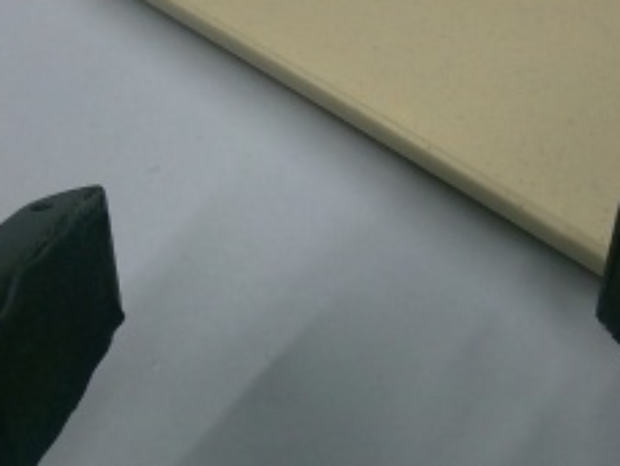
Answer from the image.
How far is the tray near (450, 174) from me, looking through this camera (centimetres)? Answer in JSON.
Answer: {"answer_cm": 13.7}
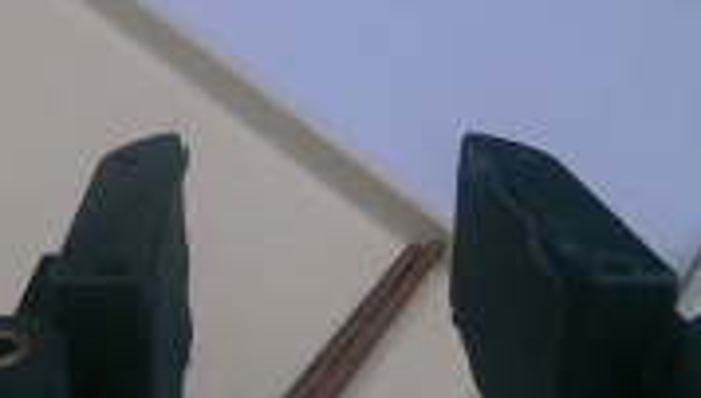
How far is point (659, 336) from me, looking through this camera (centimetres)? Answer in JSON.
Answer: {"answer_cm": 7.5}
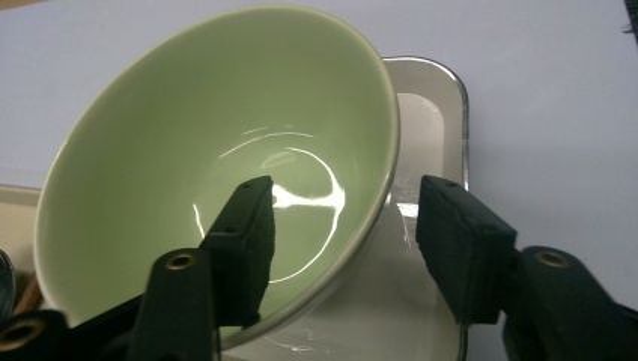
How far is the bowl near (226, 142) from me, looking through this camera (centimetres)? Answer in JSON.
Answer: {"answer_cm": 15.9}
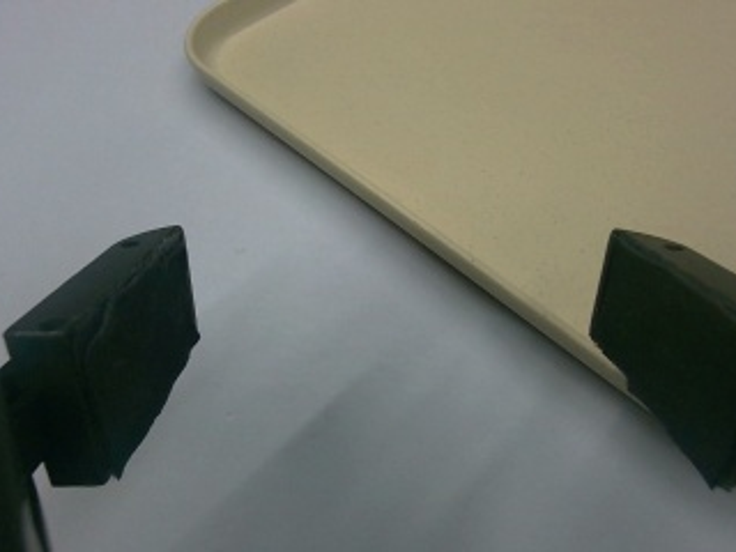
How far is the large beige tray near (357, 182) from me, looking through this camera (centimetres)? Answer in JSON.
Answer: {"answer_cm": 16.3}
